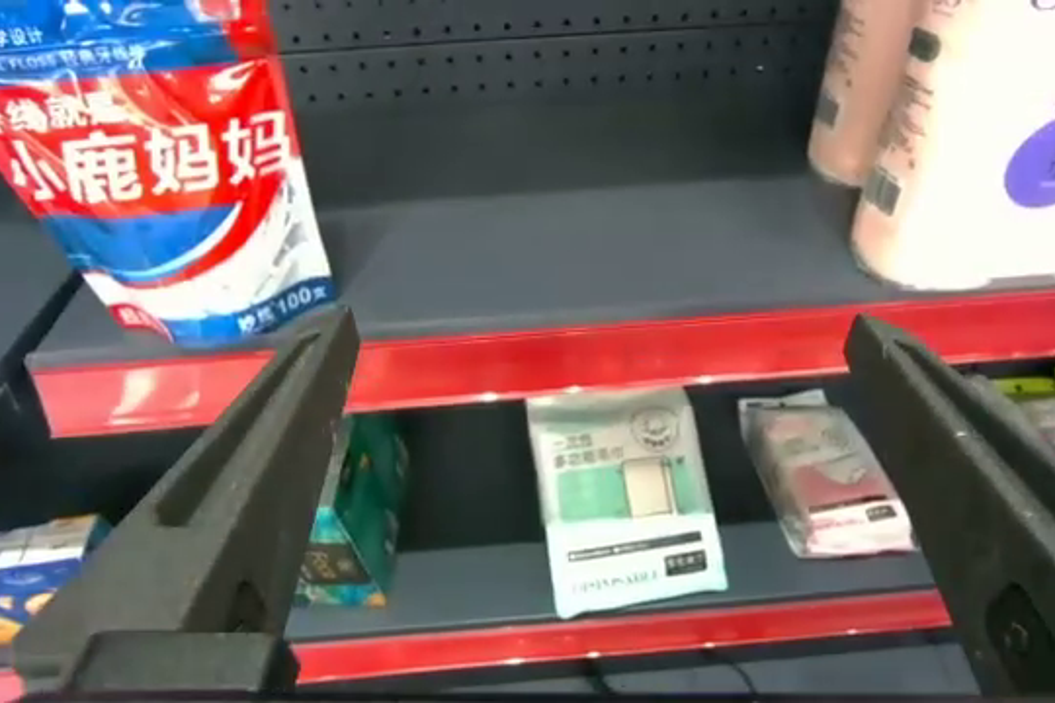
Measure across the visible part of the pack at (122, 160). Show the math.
True size ≈ 13.6 cm
Edges: (14, 187), (291, 120)
Size in the image = √((291 - 14)² + (187 - 120)²) = 285 px
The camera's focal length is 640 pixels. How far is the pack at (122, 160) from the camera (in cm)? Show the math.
Depth = focal length × true size / size in the image = 640 × 13.6 / 285 = 30.5 cm
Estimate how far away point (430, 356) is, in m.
0.352
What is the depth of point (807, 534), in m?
0.672
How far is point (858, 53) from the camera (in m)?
0.387
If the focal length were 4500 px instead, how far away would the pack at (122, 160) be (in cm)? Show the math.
Depth = focal length × true size / size in the image = 4500 × 13.6 / 285 = 214.7 cm
